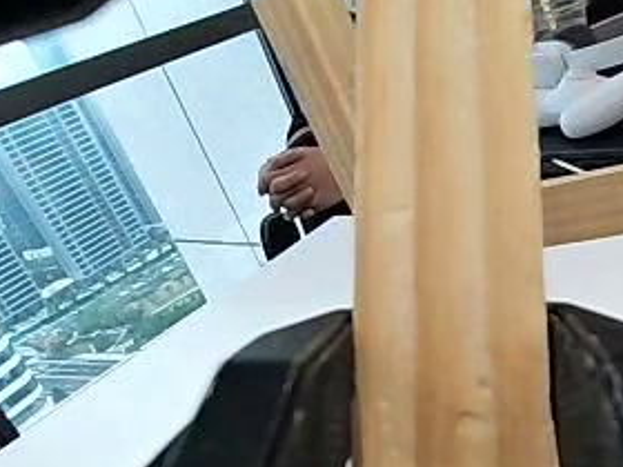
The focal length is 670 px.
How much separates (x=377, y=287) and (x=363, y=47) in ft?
0.133

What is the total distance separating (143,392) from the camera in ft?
1.876

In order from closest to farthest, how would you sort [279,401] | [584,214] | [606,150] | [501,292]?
[279,401] → [501,292] → [584,214] → [606,150]

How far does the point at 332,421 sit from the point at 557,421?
0.101 ft

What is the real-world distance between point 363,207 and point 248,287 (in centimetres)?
59.0

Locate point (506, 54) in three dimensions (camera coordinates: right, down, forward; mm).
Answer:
(31, -28, 105)

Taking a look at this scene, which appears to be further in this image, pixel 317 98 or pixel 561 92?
pixel 561 92

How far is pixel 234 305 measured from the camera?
0.662 meters

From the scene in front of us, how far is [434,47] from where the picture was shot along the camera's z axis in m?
0.108

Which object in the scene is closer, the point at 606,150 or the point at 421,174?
the point at 421,174

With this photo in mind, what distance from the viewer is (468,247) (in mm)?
98

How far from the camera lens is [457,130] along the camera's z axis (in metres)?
0.104

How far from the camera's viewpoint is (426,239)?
0.100 metres

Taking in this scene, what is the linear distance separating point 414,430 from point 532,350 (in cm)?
2.0

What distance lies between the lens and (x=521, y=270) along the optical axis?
0.094 metres

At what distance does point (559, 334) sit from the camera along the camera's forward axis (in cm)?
8.7

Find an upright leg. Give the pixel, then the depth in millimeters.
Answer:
(450, 87), 106 millimeters

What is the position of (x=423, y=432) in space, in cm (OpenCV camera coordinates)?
(1.5, 2.8, 9.2)
